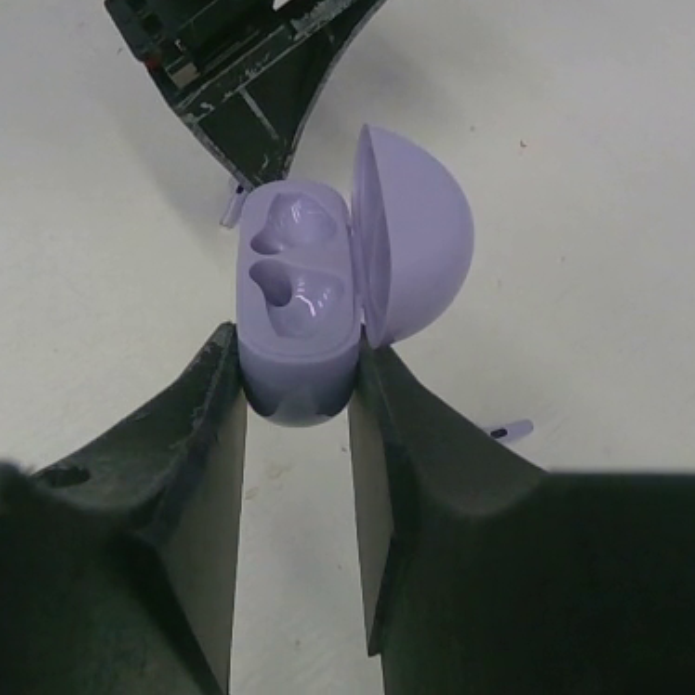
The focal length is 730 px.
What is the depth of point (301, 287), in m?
0.121
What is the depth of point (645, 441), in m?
0.291
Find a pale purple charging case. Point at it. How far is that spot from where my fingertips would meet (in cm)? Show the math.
Where the fingertips would meet: at (300, 341), depth ≈ 14.9 cm
Pale purple charging case: at (327, 270), depth ≈ 12.2 cm
Forward = object depth − fingertip depth = 12.2 − 14.9 = -2.7 cm
Right of the fingertips ≈ 0.5 cm
Down from the fingertips ≈ -1.5 cm
Straight-line distance = √(forward² + right² + down²) = √((-2.7)² + 0.5² + (-1.5)²) = 3.1 cm
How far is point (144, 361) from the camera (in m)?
0.308
